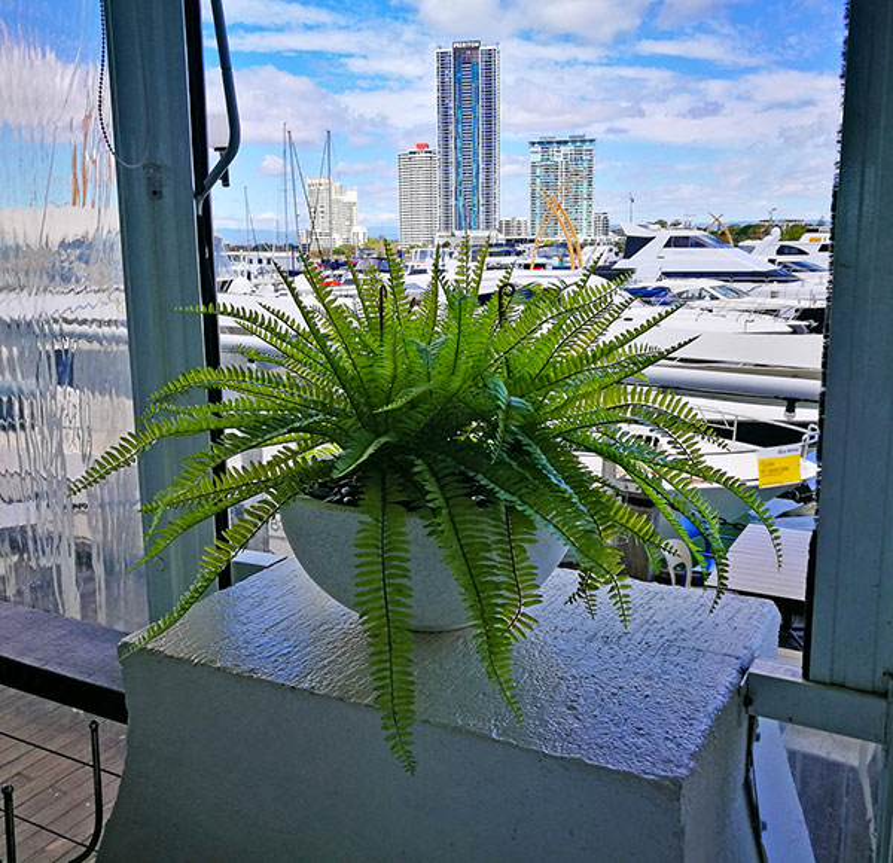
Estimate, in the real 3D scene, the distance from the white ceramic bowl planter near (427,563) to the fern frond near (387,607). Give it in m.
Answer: 0.148 m or so.
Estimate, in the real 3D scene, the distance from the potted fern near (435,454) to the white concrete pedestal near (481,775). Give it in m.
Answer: 0.376 m or so.
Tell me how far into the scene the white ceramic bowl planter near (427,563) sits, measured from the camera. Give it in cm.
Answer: It's 159.2 cm away.
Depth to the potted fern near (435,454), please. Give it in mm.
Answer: It's roughly 1545 mm from the lens.
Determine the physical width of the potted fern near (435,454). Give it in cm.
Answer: Roughly 83.2 cm.
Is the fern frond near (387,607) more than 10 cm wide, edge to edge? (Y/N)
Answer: N
